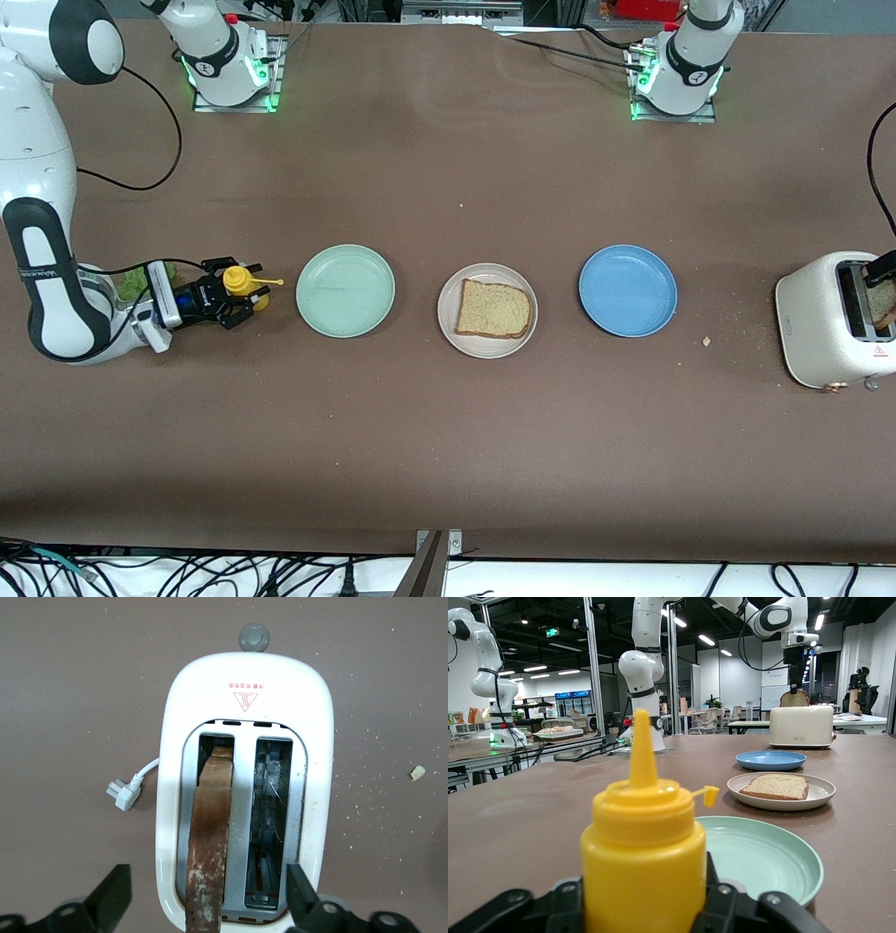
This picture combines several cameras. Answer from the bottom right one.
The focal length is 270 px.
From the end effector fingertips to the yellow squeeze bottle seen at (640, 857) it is 79mm.
